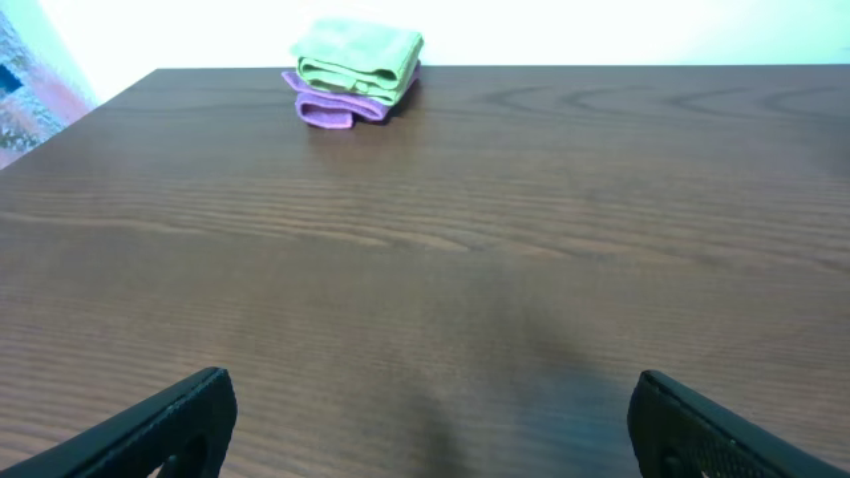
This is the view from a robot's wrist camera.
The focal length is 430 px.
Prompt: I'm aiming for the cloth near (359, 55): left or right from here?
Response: I'd say left.

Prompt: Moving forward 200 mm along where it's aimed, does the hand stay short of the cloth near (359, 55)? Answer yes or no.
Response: yes

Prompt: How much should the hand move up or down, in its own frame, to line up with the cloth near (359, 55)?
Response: You'd move 48 mm up.

